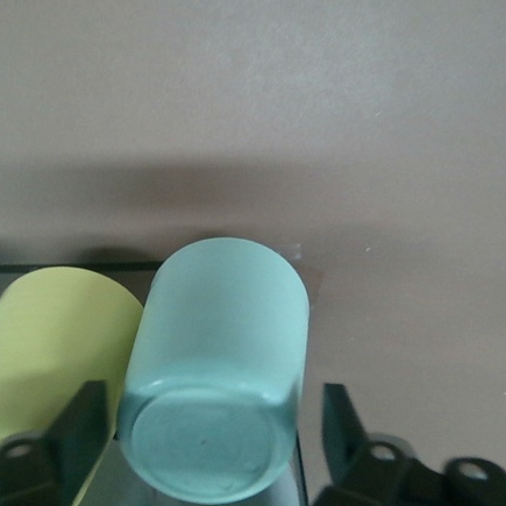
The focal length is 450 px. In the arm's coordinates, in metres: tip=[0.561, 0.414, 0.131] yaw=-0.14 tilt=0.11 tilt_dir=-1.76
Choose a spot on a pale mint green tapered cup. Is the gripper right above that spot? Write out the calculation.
Pale mint green tapered cup: pixel (207, 410)
Where the gripper would land: (218, 400)
Gap right in the image ≈ -0.002 m
Gap up in the image ≈ 0.009 m, ignoring height (the point only appears below the landing spot because of the viewpoint)
Image right, in the arm's axes = (cos(yaw), sin(yaw)) = (cos(-0.14), sin(-0.14)) = (0.990, -0.140)
Image up, in the arm's axes = (-sin(yaw), cos(yaw)) = (0.140, 0.990)
Move = gap right × image right + gap up × image up = -0.002 × (0.990, -0.140) + 0.009 × (0.140, 0.990) = (-0.001, 0.009) m
Target = tip + move = (0.561, 0.414) + (-0.001, 0.009) = (0.560, 0.423) m
Distance to move = √((-0.001)² + 0.009²) = 0.009 m
Lined up (within 0.02 m)? 0.009 < 0.02, so yes
